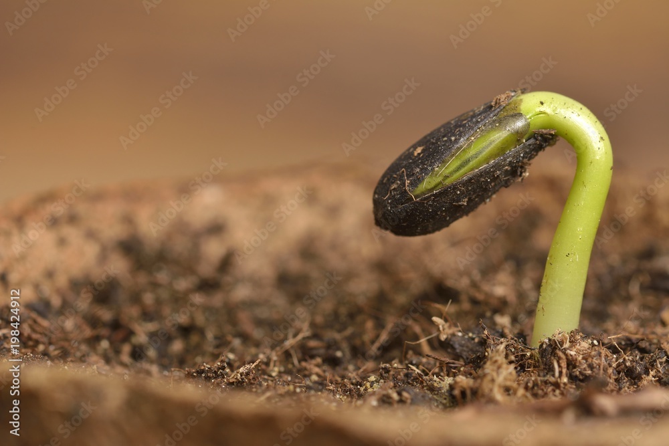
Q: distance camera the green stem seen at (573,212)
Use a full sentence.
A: The green stem seen at (573,212) has a depth from the camera of 5 centimeters.
